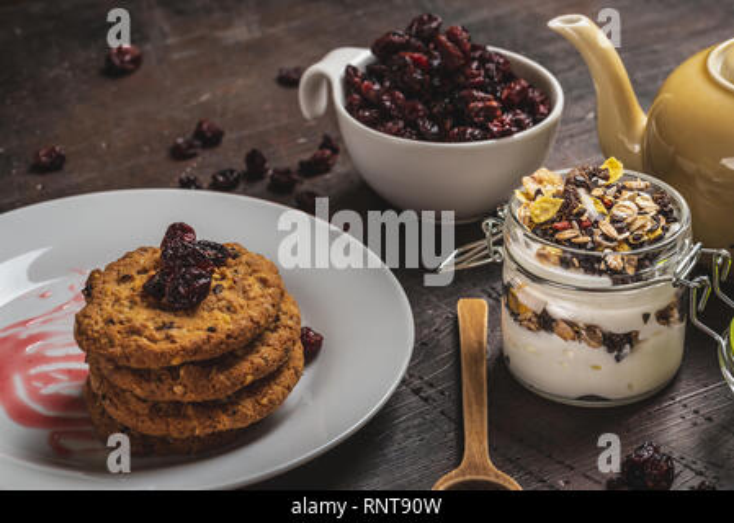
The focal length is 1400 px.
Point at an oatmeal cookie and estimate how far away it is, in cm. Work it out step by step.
Position in the image: (205, 411)
Edges: (113, 417), (290, 393)
Size in pixels = sqrt((290 - 113)^2 + (417 - 393)^2) = 179 px
Physical size: about 7.2 cm
Depth = focal length * physical size / size in pixels = 1400 * 7.2 / 179 = 56.3 cm
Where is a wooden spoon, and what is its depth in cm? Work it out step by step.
Position in the image: (474, 407)
Edges: (473, 299), (476, 489)
Size in pixels = sqrt((476 - 473)^2 + (489 - 299)^2) = 190 px
Physical size: about 8.0 cm
Depth = focal length * physical size / size in pixels = 1400 * 8.0 / 190 = 58.9 cm
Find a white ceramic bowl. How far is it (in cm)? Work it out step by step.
Position in the image: (434, 162)
Edges: (303, 113), (538, 165)
Size in pixels = sqrt((538 - 303)^2 + (165 - 113)^2) = 241 px
Physical size: about 11.8 cm
Depth = focal length * physical size / size in pixels = 1400 * 11.8 / 241 = 68.5 cm
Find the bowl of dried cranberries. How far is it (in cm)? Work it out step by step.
Position in the image: (437, 115)
Edges: (299, 85), (551, 141)
Size in pixels = sqrt((551 - 299)^2 + (141 - 85)^2) = 258 px
Physical size: about 12.8 cm
Depth = focal length * physical size / size in pixels = 1400 * 12.8 / 258 = 69.5 cm
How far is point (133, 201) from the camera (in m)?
0.692
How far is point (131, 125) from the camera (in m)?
0.824
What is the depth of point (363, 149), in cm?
69.8
